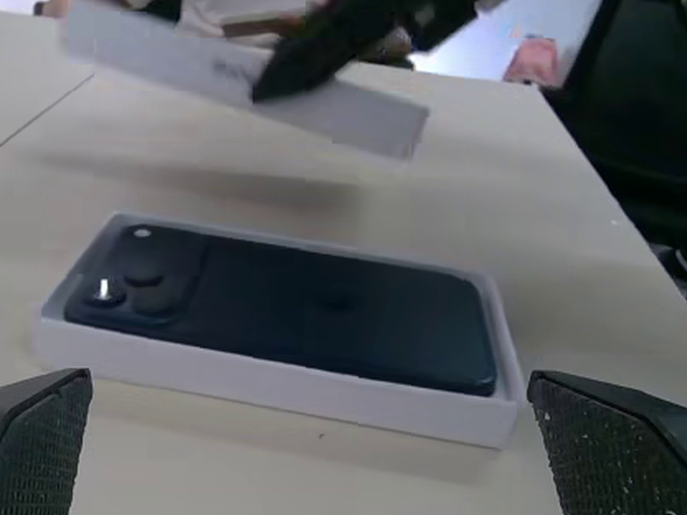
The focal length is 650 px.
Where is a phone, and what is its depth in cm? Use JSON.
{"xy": [336, 312], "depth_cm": 25.3}
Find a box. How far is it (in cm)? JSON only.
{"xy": [118, 357], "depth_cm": 23.1}
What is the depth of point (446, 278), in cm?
28.1
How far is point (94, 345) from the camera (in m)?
0.230
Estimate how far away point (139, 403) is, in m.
0.225
